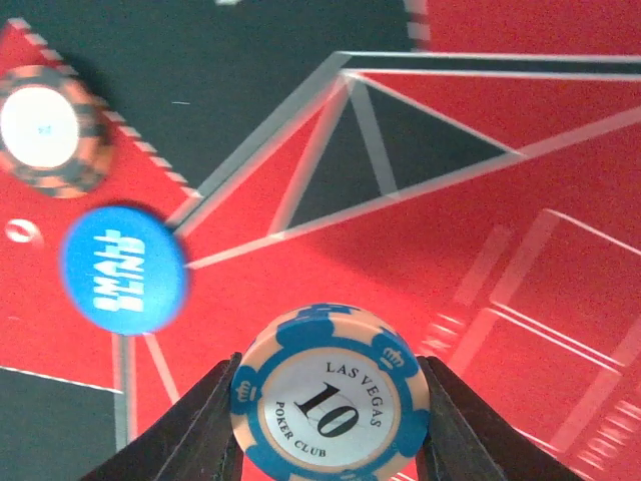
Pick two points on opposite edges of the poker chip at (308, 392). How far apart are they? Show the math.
Physical size ≈ 3.8 cm
Edge pixels: (230, 392), (428, 392)
Size in the image = 428 - 230 = 198 px
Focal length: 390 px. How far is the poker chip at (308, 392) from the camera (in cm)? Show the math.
Depth = focal length · physical size / size in the image = 390 · 3.8 / 198 = 7.5 cm
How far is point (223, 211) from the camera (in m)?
0.137
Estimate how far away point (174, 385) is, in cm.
15.2
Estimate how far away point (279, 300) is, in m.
0.141
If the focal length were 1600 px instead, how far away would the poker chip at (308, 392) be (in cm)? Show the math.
Depth = focal length · physical size / size in the image = 1600 · 3.8 / 198 = 30.7 cm
